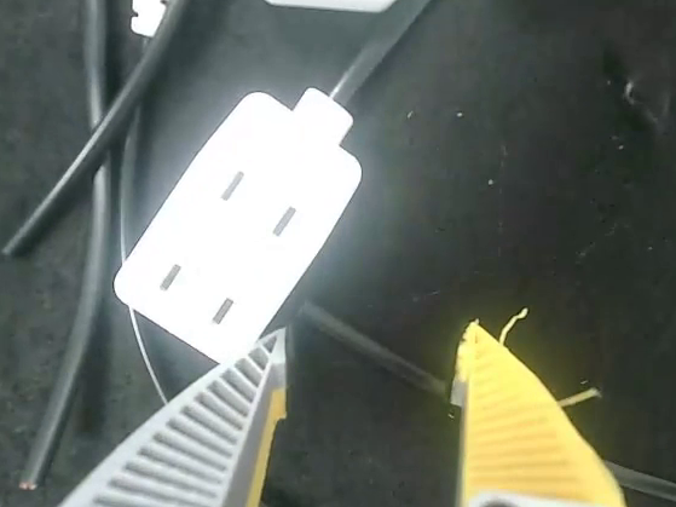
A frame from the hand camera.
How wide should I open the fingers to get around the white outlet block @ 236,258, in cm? ~3.0 cm
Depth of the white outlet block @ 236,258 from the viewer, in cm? ~10.9 cm
